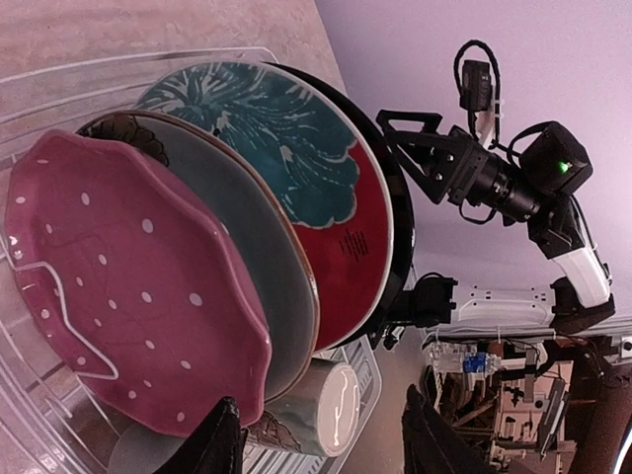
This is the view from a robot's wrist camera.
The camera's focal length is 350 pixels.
- Could you figure out which of point (198,20) and point (240,187) is farther away?
= point (198,20)
- What's the length of the vector from point (539,282) to point (240,187)? [inches] Leave out the unit.
= 33.1
- depth of point (270,245)
[inches] Leave out the unit.
= 6.1
- Depth reading at point (539,282)? [inches] Leave out the unit.
= 29.0
- What is the depth value of point (386,218)? [inches] Leave out the unit.
= 7.4
